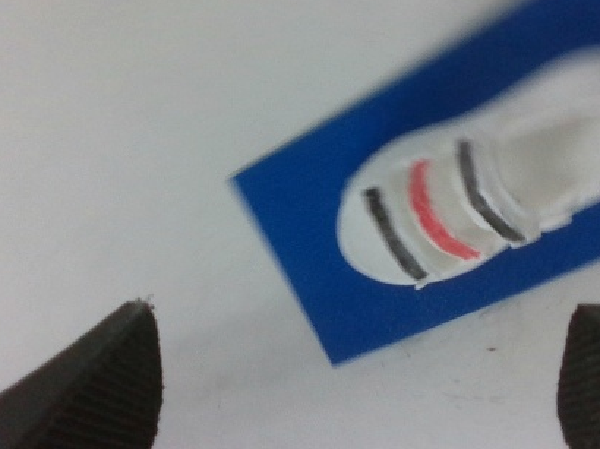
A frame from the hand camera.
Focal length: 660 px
sideways alignment to the shoe at (485, 179)	0.048 m right
